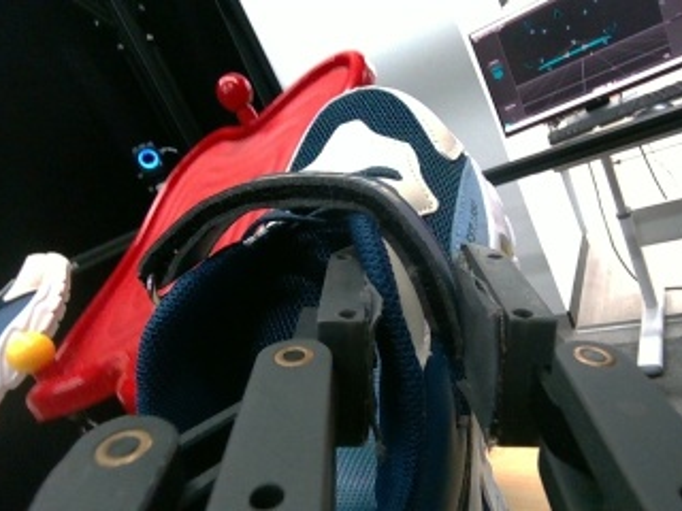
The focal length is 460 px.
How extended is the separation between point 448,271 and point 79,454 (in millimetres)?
67

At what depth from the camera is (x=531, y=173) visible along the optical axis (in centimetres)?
101.1

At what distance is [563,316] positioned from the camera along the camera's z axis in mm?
1707

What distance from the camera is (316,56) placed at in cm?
170.4

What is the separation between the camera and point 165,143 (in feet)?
5.12

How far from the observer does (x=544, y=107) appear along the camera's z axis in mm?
1474

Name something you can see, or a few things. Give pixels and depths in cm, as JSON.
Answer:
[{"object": "yellow ball", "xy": [28, 352], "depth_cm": 37.1}, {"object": "red tray", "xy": [224, 173], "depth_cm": 42.5}]

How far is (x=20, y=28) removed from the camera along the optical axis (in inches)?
51.23

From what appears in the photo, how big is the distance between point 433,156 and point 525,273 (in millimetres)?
1690

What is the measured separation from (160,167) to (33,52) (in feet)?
1.40

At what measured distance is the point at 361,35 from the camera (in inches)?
63.09

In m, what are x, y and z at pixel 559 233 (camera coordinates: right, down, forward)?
(0.922, -0.095, 1.885)

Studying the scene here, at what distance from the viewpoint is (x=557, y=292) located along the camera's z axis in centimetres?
169.5

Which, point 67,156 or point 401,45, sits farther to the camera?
point 401,45

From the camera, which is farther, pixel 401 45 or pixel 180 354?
pixel 401 45

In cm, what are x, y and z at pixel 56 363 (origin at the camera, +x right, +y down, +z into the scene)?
(-22.4, 8.5, 38.2)

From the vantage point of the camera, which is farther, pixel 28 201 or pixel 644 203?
pixel 644 203

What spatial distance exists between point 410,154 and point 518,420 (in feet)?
0.35
